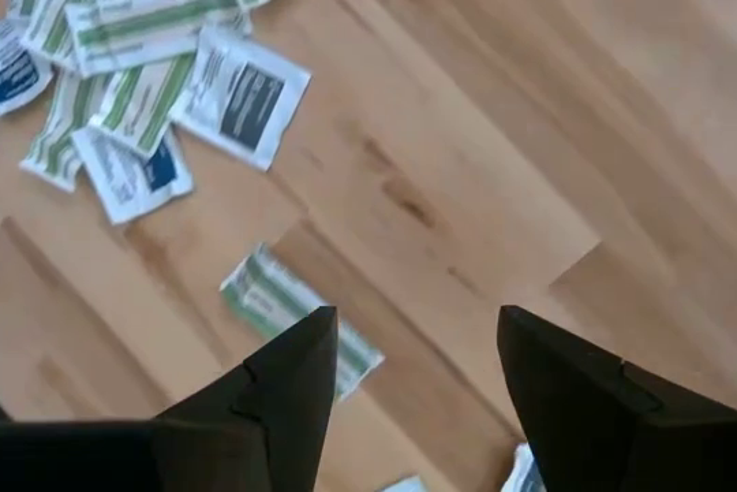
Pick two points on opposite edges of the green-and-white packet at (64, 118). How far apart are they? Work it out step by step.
Actual size: about 5.6 cm
Opposite edges: (46, 179), (78, 77)
Size in the image = sqrt((78 - 46)^2 + (179 - 77)^2) = 107 px
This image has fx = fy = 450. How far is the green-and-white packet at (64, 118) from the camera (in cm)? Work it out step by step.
Distance from the camera = focal length * actual size / size in the image = 450 * 5.6 / 107 = 23.6 cm
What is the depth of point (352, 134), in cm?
20.7
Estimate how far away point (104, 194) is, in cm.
22.9
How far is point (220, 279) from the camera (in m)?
0.23
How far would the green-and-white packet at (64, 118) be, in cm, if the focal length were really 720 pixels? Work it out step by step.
Distance from the camera = focal length * actual size / size in the image = 720 * 5.6 / 107 = 37.7 cm
